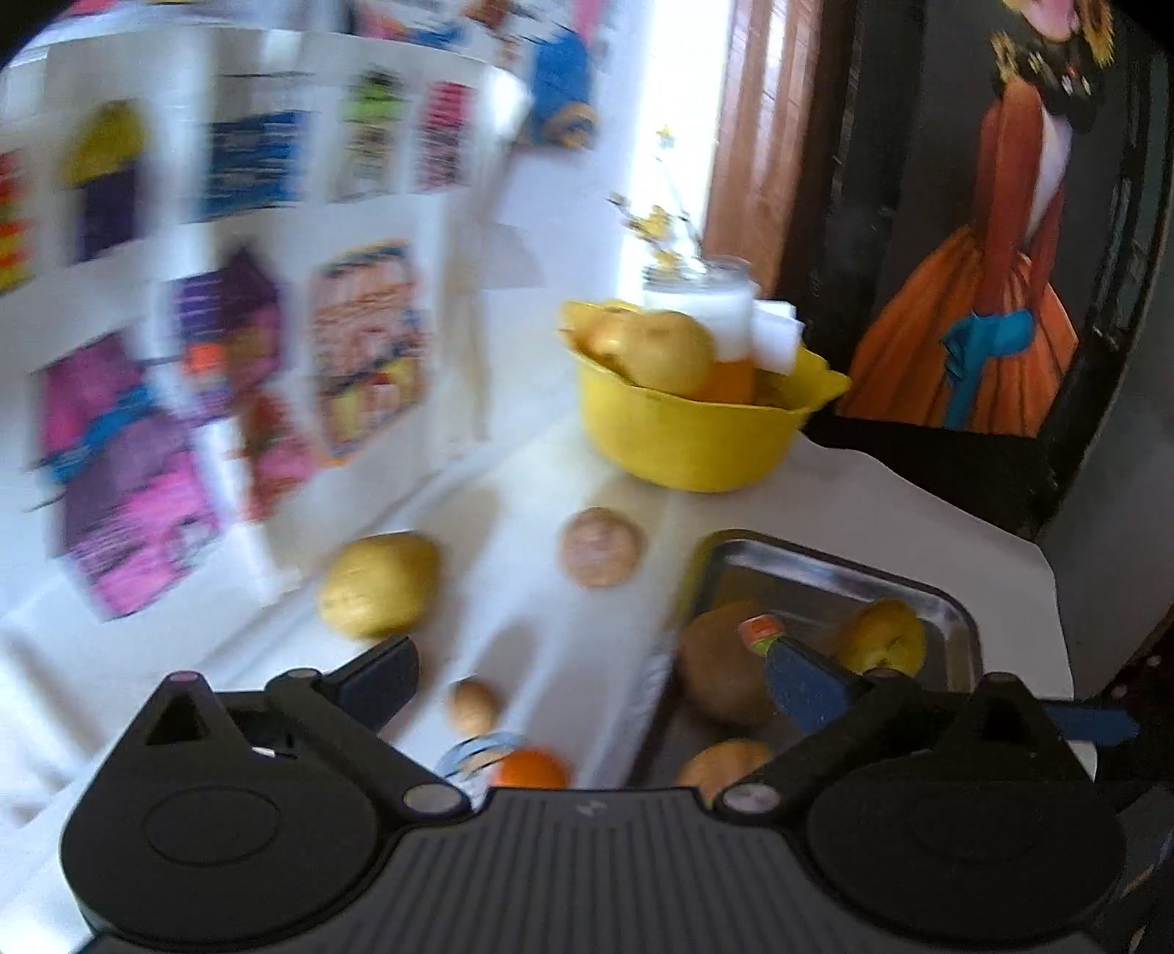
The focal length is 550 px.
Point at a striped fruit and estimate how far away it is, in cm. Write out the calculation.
Location: (600, 547)
Edge pixels: (560, 535), (638, 564)
Size in pixels = √((638 - 560)² + (564 - 535)²) = 83 px
Real size ≈ 4.8 cm
Depth = focal length × real size / size in pixels = 550 × 4.8 / 83 = 31.8 cm
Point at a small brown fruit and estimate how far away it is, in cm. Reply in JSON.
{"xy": [474, 705], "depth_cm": 22.9}
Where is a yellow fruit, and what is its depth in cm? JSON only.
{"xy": [378, 584], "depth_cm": 24.5}
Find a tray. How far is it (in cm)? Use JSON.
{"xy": [844, 573], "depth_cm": 33.4}
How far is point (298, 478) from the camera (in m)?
0.23
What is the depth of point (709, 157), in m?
0.40
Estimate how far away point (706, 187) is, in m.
0.41
